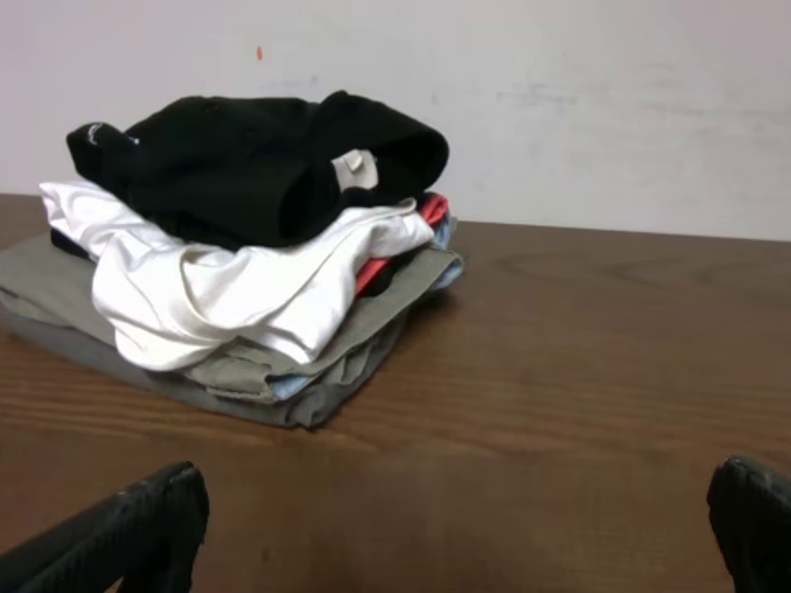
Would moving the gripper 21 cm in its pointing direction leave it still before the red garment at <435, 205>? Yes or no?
Yes.
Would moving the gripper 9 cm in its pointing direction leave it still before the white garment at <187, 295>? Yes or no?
Yes.
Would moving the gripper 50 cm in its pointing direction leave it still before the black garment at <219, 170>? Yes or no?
No.
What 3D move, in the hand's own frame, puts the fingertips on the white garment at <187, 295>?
Left: 14.4 cm, down: 5.1 cm and forward: 18.2 cm.
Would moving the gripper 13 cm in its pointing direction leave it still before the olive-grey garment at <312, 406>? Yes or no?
Yes.
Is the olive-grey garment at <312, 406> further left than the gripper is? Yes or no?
Yes.
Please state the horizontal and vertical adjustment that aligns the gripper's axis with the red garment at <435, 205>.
Left: 2.0 cm and down: 5.0 cm.
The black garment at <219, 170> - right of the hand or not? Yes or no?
No.
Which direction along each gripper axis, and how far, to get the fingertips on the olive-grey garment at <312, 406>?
Left: 8.6 cm, down: 12.3 cm and forward: 18.1 cm.
